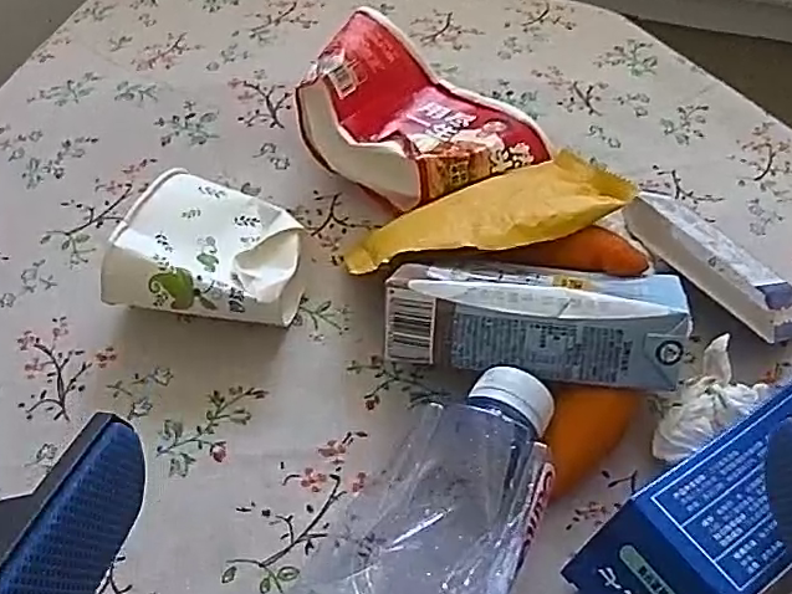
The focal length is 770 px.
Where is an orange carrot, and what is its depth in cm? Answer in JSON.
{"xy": [593, 416], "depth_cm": 28.7}
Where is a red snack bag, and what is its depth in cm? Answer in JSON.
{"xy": [407, 136], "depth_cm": 40.2}
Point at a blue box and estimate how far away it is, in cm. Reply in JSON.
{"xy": [690, 562], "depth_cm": 22.0}
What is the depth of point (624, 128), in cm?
48.5
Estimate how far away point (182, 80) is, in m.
0.476
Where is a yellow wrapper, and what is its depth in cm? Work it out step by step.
Position in the image: (537, 203)
Opposite edges: (347, 268), (616, 175)
Size in the image = √((616 − 347)² + (268 − 175)²) = 285 px
Actual size ≈ 13.3 cm
Depth = focal length × actual size / size in the image = 770 × 13.3 / 285 = 35.9 cm
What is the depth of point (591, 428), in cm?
28.4
